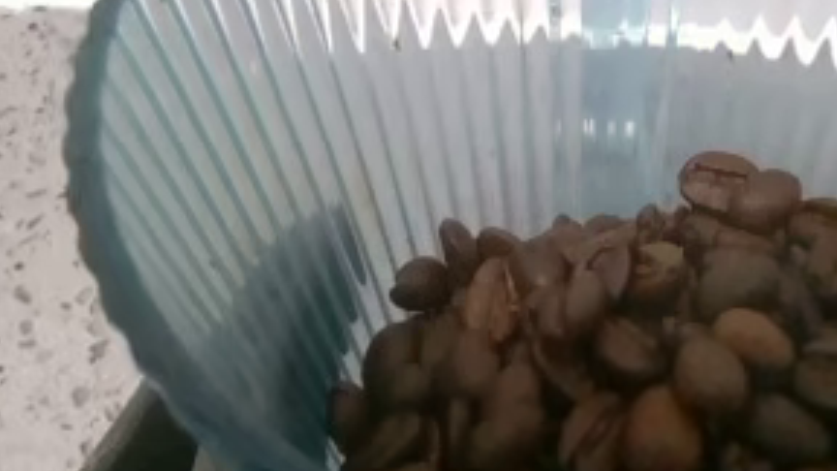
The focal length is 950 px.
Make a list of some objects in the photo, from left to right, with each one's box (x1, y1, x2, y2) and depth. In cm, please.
- brown coffee bean: [593, 317, 668, 390]; 11.0 cm
- brown coffee bean: [671, 337, 750, 419]; 10.8 cm
- brown coffee bean: [744, 392, 831, 468]; 10.7 cm

